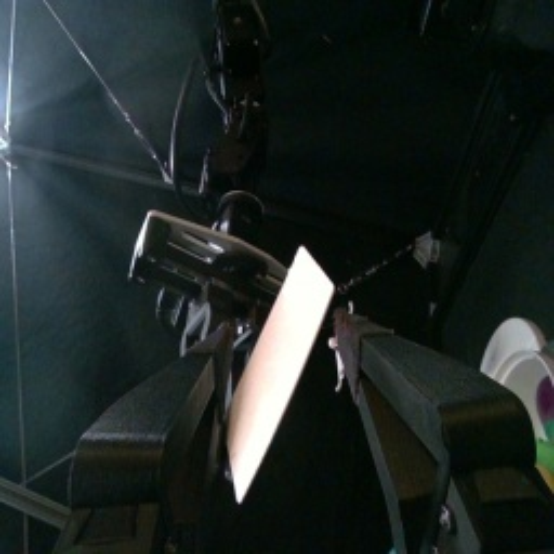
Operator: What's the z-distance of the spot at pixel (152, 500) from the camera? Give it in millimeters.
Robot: roughly 69 millimetres
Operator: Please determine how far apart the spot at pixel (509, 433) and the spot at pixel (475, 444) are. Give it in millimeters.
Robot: roughly 8 millimetres
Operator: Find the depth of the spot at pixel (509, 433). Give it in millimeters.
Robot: roughly 71 millimetres
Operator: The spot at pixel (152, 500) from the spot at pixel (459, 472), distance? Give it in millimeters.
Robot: roughly 64 millimetres
